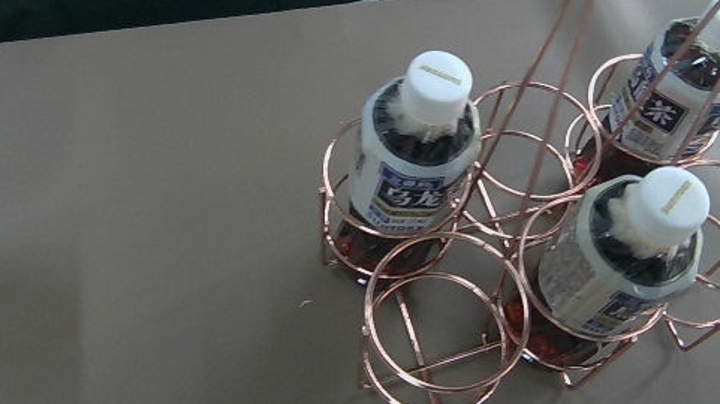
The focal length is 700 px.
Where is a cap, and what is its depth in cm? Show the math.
Position in the image: (434, 93)
Opposite edges: (427, 123), (445, 53)
Apparent span = √((445 − 427)² + (123 − 53)²) = 72 px
Actual span ≈ 3.5 cm
Depth = focal length × actual span / apparent span = 700 × 3.5 / 72 = 34.0 cm
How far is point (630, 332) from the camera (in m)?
0.393
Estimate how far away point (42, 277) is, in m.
0.471
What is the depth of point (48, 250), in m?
0.481
